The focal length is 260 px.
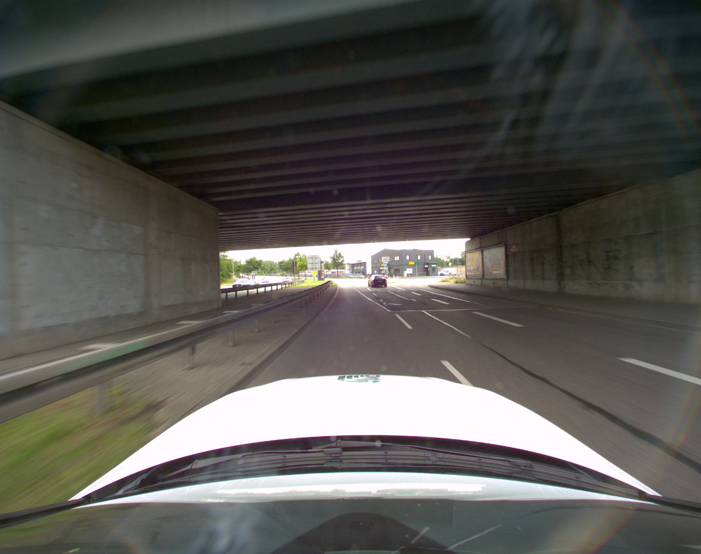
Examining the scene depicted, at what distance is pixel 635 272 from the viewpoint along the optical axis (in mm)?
11236

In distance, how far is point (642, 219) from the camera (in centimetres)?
1089

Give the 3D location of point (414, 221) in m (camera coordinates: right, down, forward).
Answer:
(4.28, -3.82, 18.87)

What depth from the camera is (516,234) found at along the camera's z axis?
19488 mm

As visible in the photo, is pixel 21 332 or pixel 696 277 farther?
pixel 696 277

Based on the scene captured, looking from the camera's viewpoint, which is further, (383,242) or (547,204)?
(383,242)

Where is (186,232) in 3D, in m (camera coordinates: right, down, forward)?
(-6.50, -1.64, 10.10)

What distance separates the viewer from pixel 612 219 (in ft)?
39.9

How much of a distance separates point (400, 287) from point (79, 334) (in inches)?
1022

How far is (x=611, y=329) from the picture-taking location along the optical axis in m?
6.90

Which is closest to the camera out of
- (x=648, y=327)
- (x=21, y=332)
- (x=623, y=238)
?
(x=21, y=332)

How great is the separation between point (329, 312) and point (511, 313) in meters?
7.18

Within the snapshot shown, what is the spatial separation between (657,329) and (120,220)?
578 inches

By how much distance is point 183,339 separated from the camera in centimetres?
346

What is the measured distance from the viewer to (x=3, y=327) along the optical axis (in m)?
4.77

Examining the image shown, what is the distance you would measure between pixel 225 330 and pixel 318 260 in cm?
4743

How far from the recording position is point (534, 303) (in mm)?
12573

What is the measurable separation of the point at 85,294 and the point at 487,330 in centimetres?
1014

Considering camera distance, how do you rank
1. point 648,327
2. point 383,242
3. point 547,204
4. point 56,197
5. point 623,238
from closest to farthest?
point 56,197 < point 648,327 < point 623,238 < point 547,204 < point 383,242

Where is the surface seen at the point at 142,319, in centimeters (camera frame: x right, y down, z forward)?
(-642, 130, 789)

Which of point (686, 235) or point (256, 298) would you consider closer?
point (686, 235)

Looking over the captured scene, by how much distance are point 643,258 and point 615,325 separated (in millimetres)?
6094

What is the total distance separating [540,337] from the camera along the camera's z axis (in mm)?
6244
